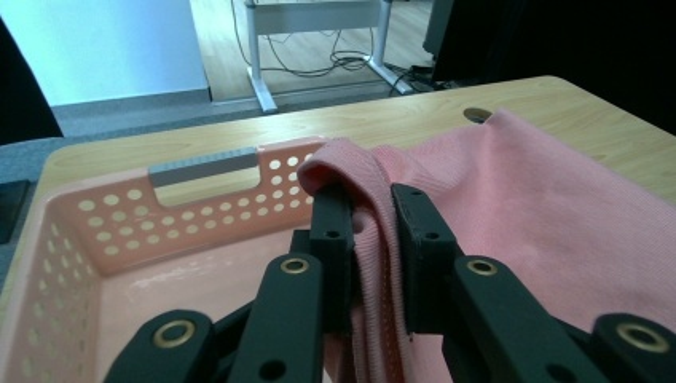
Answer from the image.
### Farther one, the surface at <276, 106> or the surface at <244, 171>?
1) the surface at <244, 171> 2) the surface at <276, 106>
2

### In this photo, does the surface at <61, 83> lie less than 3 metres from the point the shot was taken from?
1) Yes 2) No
1

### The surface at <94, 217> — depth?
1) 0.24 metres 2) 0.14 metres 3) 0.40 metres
1

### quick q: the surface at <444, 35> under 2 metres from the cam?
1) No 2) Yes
2

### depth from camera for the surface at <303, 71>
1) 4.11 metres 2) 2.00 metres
2

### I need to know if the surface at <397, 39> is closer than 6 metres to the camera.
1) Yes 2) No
1

